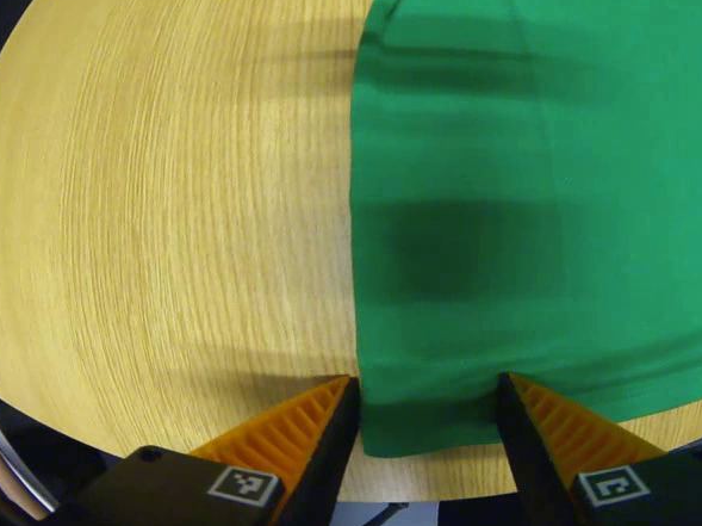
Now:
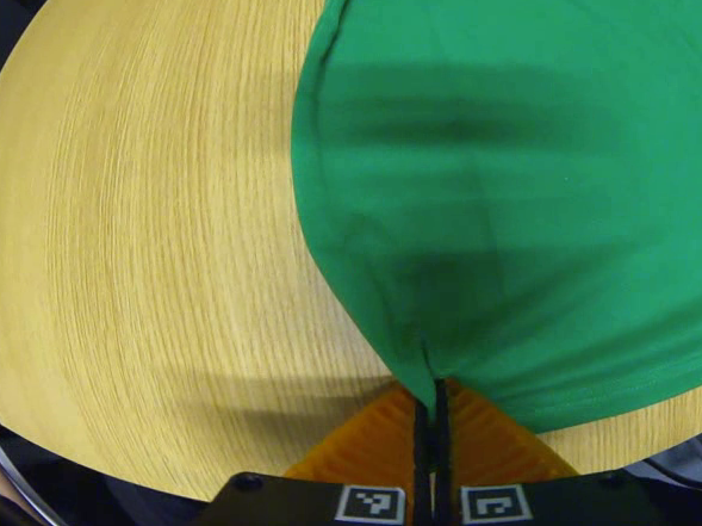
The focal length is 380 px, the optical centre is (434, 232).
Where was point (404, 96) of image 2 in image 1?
[488, 69]
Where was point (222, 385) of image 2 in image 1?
[264, 367]
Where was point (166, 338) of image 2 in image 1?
[202, 313]
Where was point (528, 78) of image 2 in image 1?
[611, 67]
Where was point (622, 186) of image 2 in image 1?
[687, 188]
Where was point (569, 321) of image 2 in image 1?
[628, 315]
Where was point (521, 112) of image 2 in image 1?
[603, 102]
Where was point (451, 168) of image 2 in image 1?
[534, 152]
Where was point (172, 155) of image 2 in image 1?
[218, 110]
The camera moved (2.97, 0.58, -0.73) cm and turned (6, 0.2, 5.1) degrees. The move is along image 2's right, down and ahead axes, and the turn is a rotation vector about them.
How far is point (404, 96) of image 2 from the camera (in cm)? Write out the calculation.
Same point in image 1: (488, 69)
Lens distortion: too large to triangulate
Depth by eye ~ 16.2 cm
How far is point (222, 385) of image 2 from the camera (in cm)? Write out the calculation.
Same point in image 1: (264, 367)
Lens distortion: too large to triangulate
Depth by eye ~ 13.4 cm
